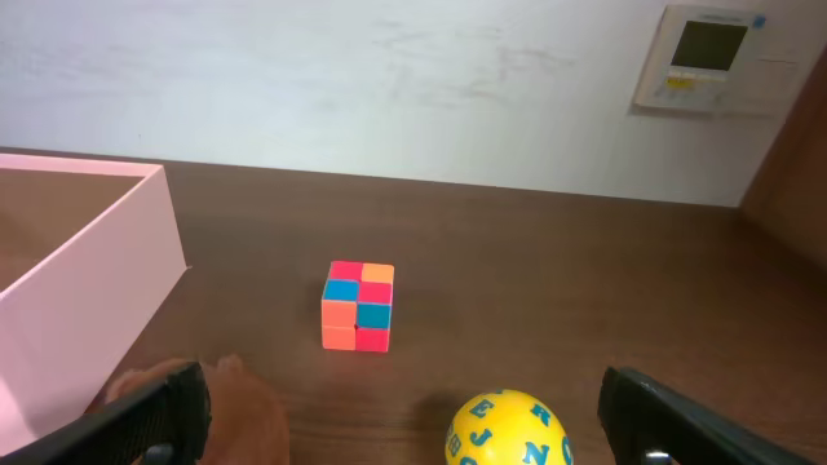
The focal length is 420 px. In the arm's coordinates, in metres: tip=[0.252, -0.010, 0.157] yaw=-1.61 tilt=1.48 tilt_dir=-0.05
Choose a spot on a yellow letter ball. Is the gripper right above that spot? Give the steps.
Yellow letter ball: pixel (507, 428)
Going straight down, the gripper lands: below the picture
Gap right in the picture ≈ 0.058 m
Gap up in the picture ≈ 0.066 m
Picture right, in the arm's axes = (cos(yaw), sin(yaw)) = (cos(-1.61), sin(-1.61)) = (-0.039, -0.999)
Picture up, in the arm's axes = (-sin(yaw), cos(yaw)) = (0.999, -0.039)
Move = gap right × picture right + gap up × picture up = 0.058 × (-0.039, -0.999) + 0.066 × (0.999, -0.039) = (0.064, -0.061) m
New position = tip + move = (0.252, -0.010) + (0.064, -0.061) = (0.316, -0.071) m
Distance to move = √(0.064² + (-0.061)²) = 0.088 m
Lined up (within 0.02 m)? 0.088 ≥ 0.02, so no
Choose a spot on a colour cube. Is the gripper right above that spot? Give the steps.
Colour cube: pixel (357, 299)
Going straight down, the gripper lands: below the picture
Gap right in the picture ≈ -0.028 m
Gap up in the picture ≈ 0.176 m
Picture right, in the arm's axes = (cos(yaw), sin(yaw)) = (cos(-1.61), sin(-1.61)) = (-0.039, -0.999)
Picture up, in the arm's axes = (-sin(yaw), cos(yaw)) = (0.999, -0.039)
Move = gap right × picture right + gap up × picture up = -0.028 × (-0.039, -0.999) + 0.176 × (0.999, -0.039) = (0.177, 0.021) m
New position = tip + move = (0.252, -0.010) + (0.177, 0.021) = (0.429, 0.011) m
Distance to move = √(0.177² + 0.021²) = 0.178 m
Lined up (within 0.02 m)? 0.178 ≥ 0.02, so no
